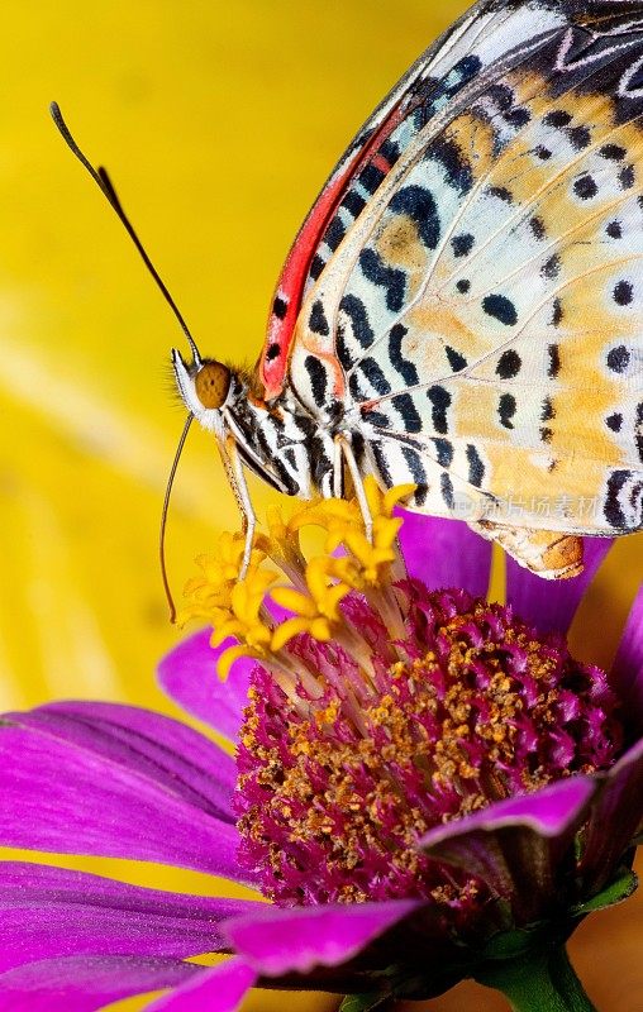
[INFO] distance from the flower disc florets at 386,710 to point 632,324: 2 centimeters
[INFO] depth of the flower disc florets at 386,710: 8 centimeters
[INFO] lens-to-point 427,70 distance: 8 centimeters
